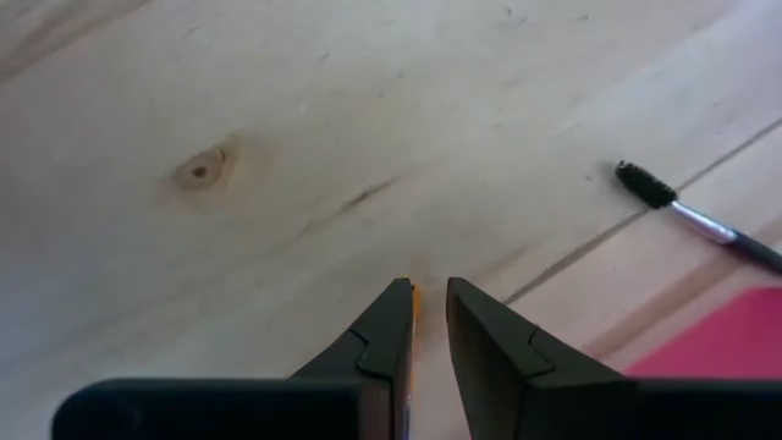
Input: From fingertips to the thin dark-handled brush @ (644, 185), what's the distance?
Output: I'd put it at 2.9 inches.
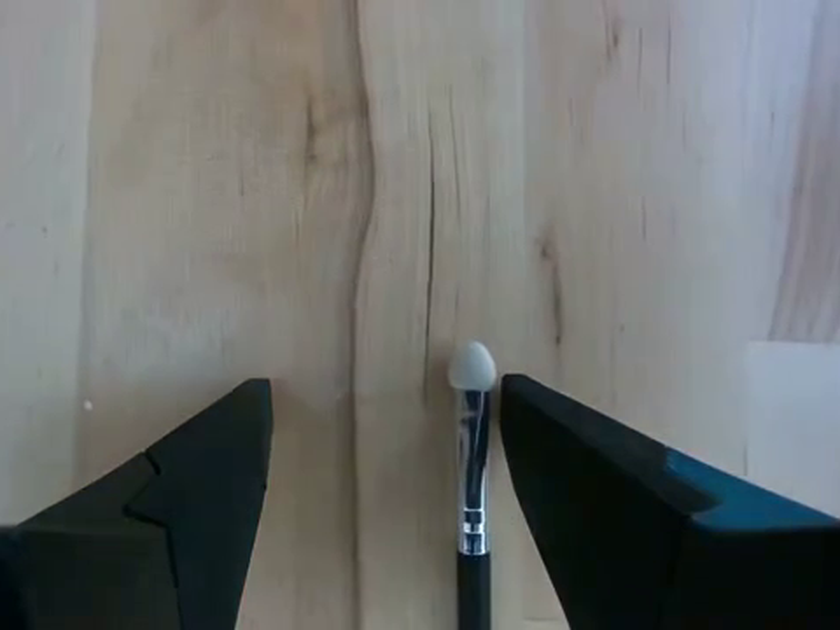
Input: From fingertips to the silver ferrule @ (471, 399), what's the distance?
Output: I'd put it at 0.6 inches.
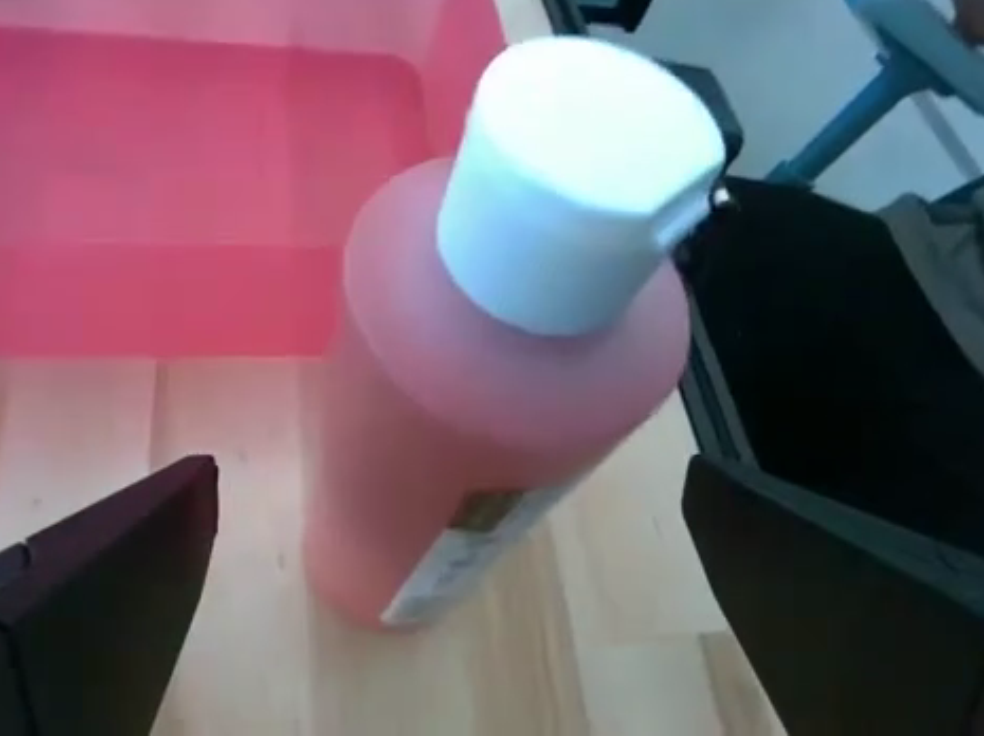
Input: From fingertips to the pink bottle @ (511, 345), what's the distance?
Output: I'd put it at 1.3 inches.
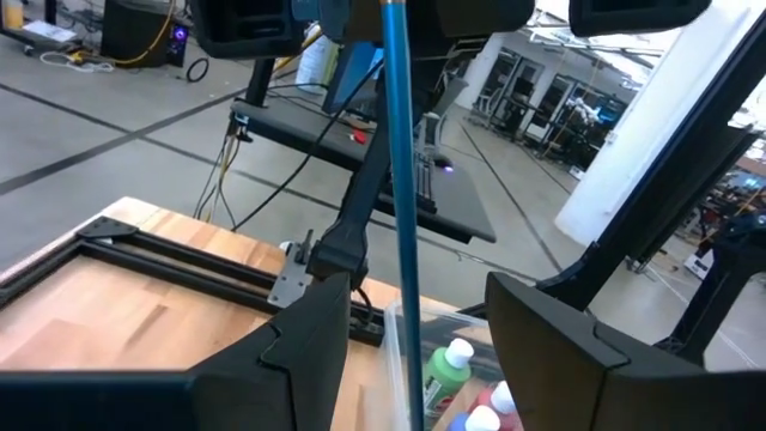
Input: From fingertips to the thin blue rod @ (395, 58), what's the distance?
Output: I'd put it at 2.4 inches.
